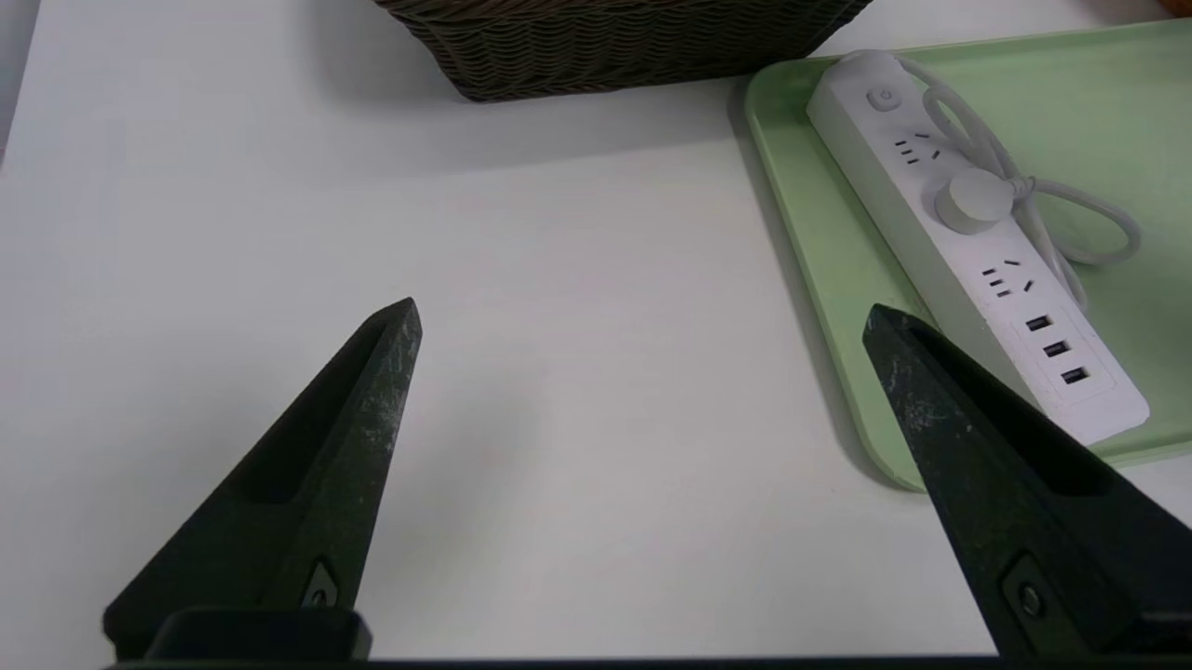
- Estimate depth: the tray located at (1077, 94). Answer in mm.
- 384 millimetres
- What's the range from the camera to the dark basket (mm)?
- 311 millimetres
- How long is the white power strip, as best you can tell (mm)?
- 234 millimetres
